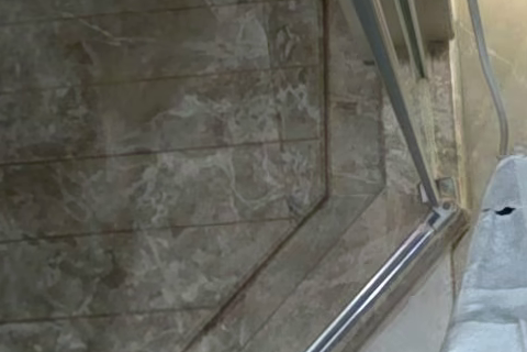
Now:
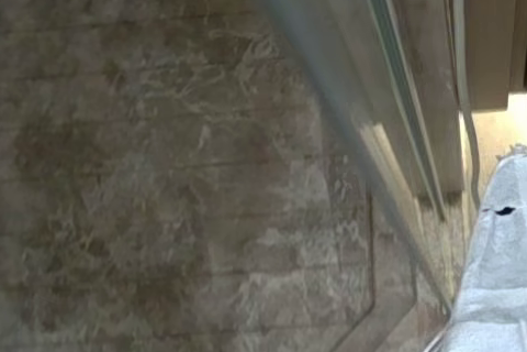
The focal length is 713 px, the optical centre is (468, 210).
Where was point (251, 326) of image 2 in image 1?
[158, 224]
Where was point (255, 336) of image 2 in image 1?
[162, 237]
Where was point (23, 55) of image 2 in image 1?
out of view
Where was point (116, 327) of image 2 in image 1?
out of view
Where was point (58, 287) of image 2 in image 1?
out of view
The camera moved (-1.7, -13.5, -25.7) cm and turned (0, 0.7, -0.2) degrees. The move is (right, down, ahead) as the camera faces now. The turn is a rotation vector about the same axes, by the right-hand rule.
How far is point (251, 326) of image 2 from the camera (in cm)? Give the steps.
Same point in image 1: (158, 224)
Lens distortion: small
With the camera's turn undone = (158, 224) rotated by (0, -0.7, 0.2) degrees = (148, 223)
Parallax in x = 148 − 251 = -103 px
Pixels from centre = 148 − 468 = -320 px
Depth = (focal length × move right − pixels from centre × move ahead) ÷ parallax = (713 × (-1.7) − (-320) × (-25.7)) ÷ (-103) = (-1212.1 − 8224) ÷ (-103) = -9436.1 ÷ (-103) = 91.6 cm
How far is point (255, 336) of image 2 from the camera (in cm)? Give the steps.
Same point in image 1: (162, 237)
Lens distortion: small
With the camera's turn undone = (162, 237) rotated by (0, -0.7, 0.2) degrees = (152, 236)
Parallax in x = 152 − 255 = -103 px
Pixels from centre = 152 − 468 = -316 px
Depth = (focal length × move right − pixels from centre × move ahead) ÷ parallax = (713 × (-1.7) − (-316) × (-25.7)) ÷ (-103) = (-1212.1 − 8121.2) ÷ (-103) = -9333.3 ÷ (-103) = 90.6 cm
